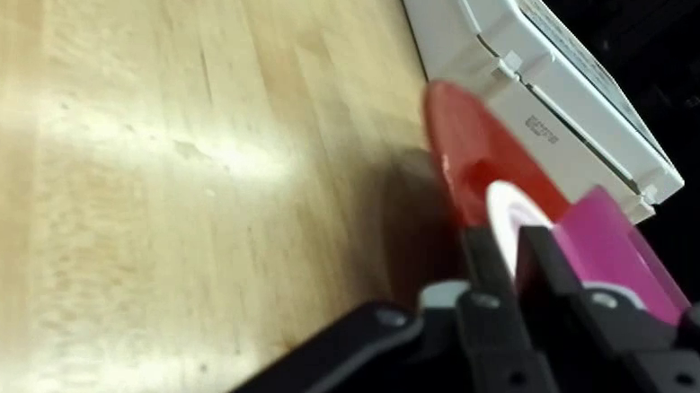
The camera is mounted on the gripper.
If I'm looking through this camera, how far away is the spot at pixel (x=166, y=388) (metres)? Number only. 0.130
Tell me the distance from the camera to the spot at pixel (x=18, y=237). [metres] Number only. 0.126
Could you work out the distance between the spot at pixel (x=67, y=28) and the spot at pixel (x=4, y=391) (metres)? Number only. 0.100
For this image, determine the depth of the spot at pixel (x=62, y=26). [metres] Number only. 0.172
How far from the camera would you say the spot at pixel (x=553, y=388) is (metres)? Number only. 0.093
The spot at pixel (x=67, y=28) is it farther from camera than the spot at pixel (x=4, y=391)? yes
